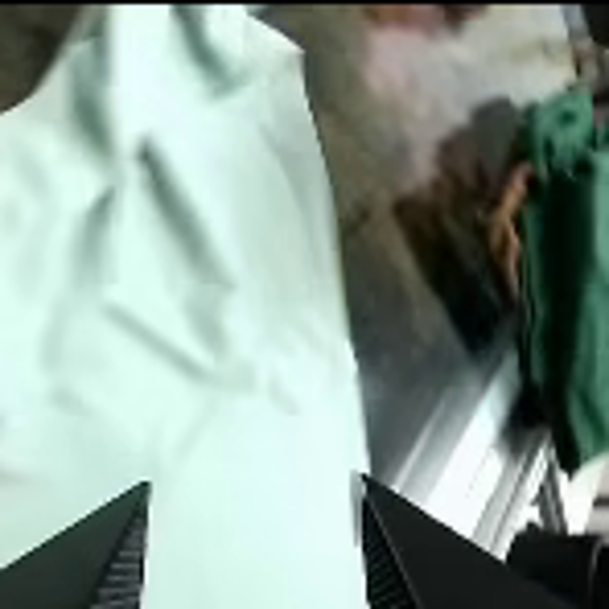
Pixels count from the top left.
For the log: distance between the spot at pixel column 355, row 479 and the spot at pixel column 244, row 578? Use centimetres. Approx. 14.1 cm.
For the spot at pixel column 207, row 462 and the spot at pixel column 30, row 92, whose distance to the camera is larger? The spot at pixel column 207, row 462.
Straight-line distance, the spot at pixel column 364, row 302 to the spot at pixel column 207, row 462? Use centimetres. Approx. 21.0 cm.
How far apart, point to point, are the spot at pixel column 565, row 335 and the spot at pixel column 30, row 92? Use centimetres. Approx. 61.0 cm.
